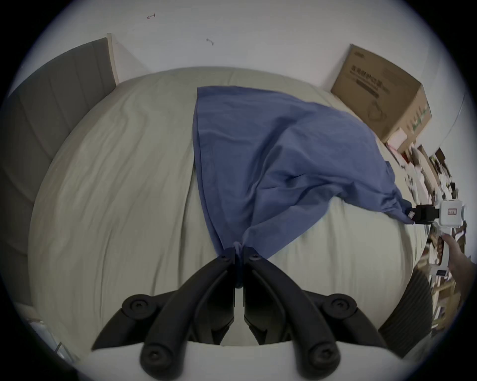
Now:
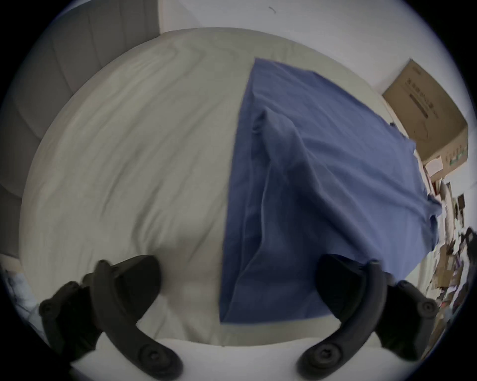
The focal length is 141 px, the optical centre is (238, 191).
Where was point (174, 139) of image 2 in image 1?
[136, 213]
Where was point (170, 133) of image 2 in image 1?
[133, 209]
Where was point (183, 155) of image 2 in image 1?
[142, 222]
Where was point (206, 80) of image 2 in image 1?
[149, 158]
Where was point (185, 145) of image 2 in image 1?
[143, 216]
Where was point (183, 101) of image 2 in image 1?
[136, 182]
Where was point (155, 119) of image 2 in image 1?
[123, 199]
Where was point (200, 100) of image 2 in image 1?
[146, 180]
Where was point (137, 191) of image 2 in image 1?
[124, 246]
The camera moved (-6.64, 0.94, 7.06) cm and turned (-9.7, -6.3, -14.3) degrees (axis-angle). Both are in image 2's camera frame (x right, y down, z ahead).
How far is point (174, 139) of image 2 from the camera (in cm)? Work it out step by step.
Same point in image 1: (136, 213)
Lens distortion: too large to triangulate
Depth by eye ≈ 9.4 cm
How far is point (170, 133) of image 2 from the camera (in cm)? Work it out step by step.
Same point in image 1: (133, 209)
Lens distortion: too large to triangulate
Depth by eye ≈ 9.6 cm
